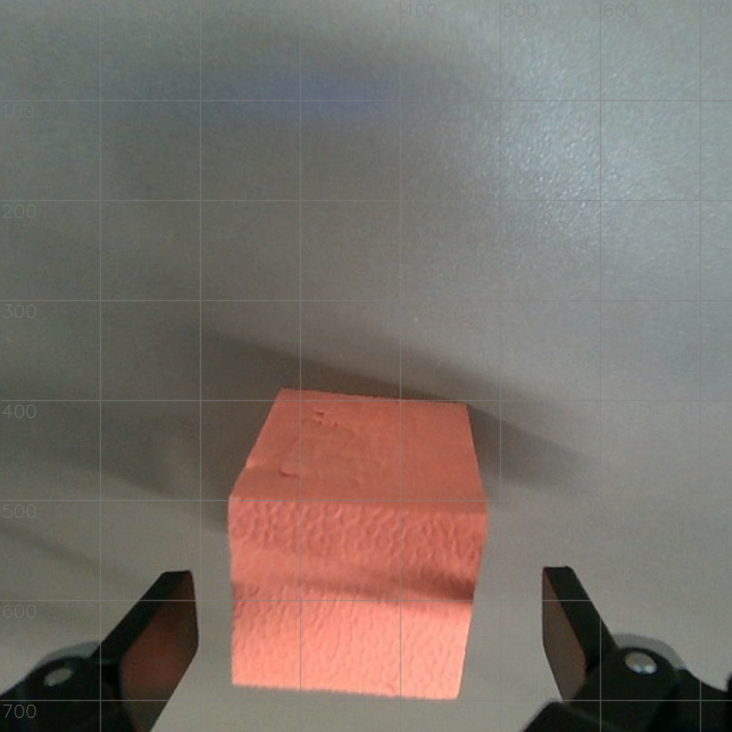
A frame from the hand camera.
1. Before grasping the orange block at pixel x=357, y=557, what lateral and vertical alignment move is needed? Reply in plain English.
Needs 1 mm left and 22 mm up to point at the orange block at pixel x=357, y=557.
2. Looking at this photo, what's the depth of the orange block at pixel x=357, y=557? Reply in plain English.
Maybe 129 mm.
